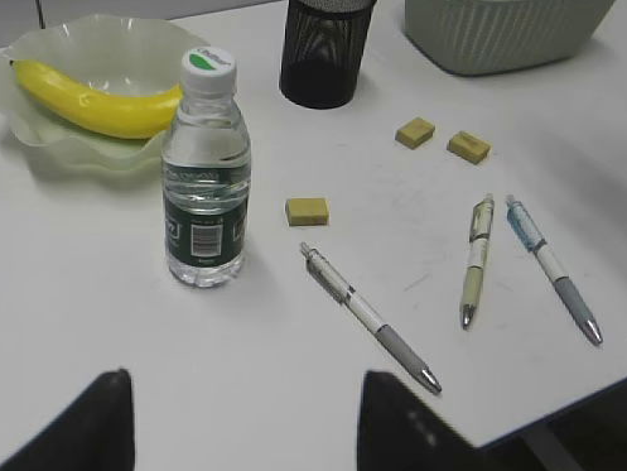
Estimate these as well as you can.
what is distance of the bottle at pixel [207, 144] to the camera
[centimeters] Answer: 36.6cm
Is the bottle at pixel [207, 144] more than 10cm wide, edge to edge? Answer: nope
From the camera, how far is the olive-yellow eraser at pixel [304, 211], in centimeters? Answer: 49.8cm
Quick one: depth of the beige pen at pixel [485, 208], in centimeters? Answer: 51.8cm
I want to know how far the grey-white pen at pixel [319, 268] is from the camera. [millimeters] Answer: 464mm
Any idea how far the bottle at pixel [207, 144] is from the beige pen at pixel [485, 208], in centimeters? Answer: 27.3cm
